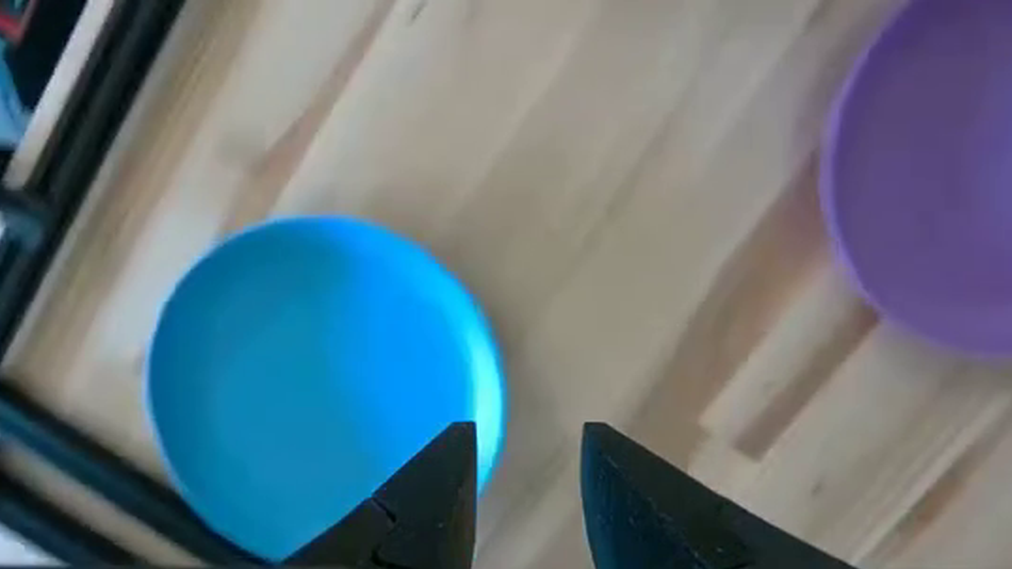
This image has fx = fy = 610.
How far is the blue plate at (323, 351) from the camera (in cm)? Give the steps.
Physical span ≈ 19.5 cm
Edge pixels: (156, 432), (483, 317)
Span in the image = √((483 - 156)² + (432 - 317)²) = 347 px
Depth = focal length · physical span / span in the image = 610 · 19.5 / 347 = 34.3 cm
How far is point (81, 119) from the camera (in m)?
0.323
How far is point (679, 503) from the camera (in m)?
0.074
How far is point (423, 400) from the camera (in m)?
0.350
